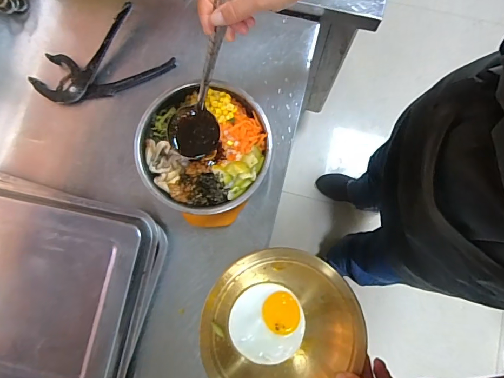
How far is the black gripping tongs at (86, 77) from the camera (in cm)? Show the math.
Endpoints: (28, 77), (130, 12)
Real size ≈ 19.7 cm
Size in the image = √((130 − 28)² + (77 − 12)²) = 121 px
Focal length ≈ 390 px
Distance from the camera = focal length × real size ÷ size in the image = 390 × 19.7 ÷ 121 = 63.5 cm
